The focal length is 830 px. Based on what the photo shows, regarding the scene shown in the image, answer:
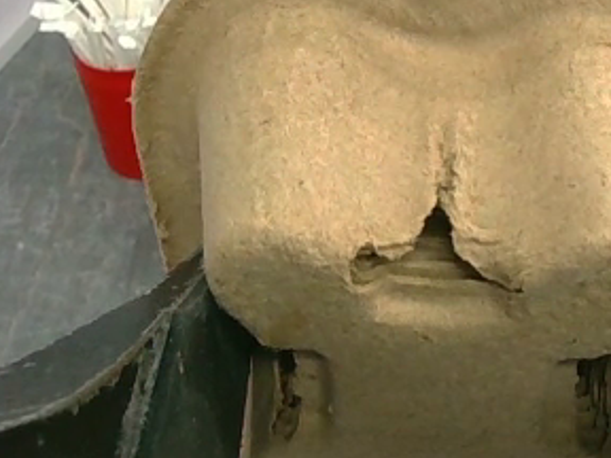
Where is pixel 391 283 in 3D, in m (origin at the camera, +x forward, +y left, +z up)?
(0.115, -0.012, -0.007)

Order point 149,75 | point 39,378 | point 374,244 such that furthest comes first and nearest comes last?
point 149,75, point 374,244, point 39,378

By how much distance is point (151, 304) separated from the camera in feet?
0.358

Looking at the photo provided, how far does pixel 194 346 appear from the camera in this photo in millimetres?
104

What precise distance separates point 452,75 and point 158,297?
2.01 inches

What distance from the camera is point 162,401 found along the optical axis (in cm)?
9.4

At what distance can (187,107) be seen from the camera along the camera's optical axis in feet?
0.455

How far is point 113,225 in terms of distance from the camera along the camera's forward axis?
34.50 inches

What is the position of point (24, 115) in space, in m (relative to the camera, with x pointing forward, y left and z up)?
(0.975, 0.305, 0.128)

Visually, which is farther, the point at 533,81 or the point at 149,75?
the point at 149,75

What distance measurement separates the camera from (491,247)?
0.359 feet

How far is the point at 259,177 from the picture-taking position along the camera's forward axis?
0.378 feet

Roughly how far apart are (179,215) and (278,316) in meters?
0.038

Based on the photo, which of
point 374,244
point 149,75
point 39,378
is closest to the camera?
point 39,378

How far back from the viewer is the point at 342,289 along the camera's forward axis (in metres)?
0.112

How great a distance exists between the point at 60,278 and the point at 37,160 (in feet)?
0.527

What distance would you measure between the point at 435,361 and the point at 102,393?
0.052m

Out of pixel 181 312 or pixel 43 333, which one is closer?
pixel 181 312

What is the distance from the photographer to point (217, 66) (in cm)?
13.0

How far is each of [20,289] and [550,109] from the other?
0.783m

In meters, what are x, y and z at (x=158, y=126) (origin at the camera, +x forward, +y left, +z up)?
(0.143, 0.024, 0.017)
